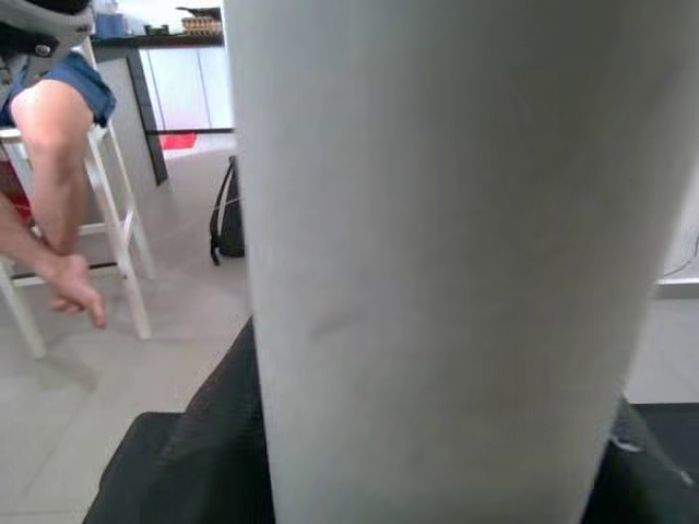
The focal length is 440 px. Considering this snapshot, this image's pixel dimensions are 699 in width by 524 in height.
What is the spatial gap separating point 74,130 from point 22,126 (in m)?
0.092

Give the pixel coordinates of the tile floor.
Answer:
(153, 349)

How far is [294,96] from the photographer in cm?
4.6

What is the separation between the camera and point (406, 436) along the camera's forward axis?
0.057 metres

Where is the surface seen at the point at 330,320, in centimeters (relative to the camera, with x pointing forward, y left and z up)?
(5.4, 0.2, -0.8)

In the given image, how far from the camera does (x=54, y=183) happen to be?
932 mm

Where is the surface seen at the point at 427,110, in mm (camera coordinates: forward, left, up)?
(42, -7, 14)

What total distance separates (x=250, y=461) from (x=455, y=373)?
0.033 m

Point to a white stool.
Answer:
[110, 235]

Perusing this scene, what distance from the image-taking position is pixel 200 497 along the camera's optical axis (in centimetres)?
5.8

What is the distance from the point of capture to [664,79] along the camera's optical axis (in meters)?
0.041

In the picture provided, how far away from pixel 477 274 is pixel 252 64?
33mm

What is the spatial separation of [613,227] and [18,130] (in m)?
1.187

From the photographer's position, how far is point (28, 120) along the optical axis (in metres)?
0.916

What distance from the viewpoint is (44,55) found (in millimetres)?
212

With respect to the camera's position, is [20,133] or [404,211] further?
[20,133]

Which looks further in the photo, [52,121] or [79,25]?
[52,121]

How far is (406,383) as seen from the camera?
54 millimetres
